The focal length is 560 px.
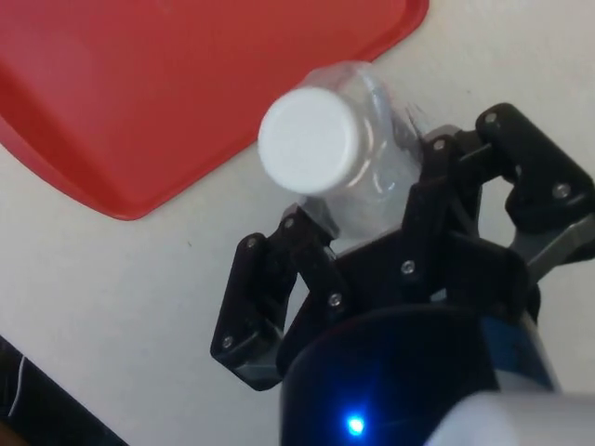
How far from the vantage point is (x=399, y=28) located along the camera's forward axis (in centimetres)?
43.6

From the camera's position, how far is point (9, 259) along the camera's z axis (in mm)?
612

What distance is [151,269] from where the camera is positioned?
596 mm

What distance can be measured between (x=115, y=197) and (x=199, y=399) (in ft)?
0.925

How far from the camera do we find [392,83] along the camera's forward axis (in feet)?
1.514

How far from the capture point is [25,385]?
3.728 ft

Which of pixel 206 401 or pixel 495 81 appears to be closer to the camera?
pixel 495 81

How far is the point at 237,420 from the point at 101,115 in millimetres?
400

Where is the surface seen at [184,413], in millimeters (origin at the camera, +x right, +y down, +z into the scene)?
(-143, 225, 707)

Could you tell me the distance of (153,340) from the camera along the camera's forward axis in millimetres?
648

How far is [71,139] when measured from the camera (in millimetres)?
523

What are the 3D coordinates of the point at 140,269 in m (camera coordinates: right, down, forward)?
(-0.167, 0.039, 0.597)

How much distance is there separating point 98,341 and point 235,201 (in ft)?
0.856

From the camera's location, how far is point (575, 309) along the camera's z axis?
1.807 feet

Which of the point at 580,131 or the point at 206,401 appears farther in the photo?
the point at 206,401

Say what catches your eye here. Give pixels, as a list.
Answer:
- cap (309, 141)

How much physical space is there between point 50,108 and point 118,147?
0.217ft

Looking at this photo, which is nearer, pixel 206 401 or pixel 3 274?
pixel 3 274
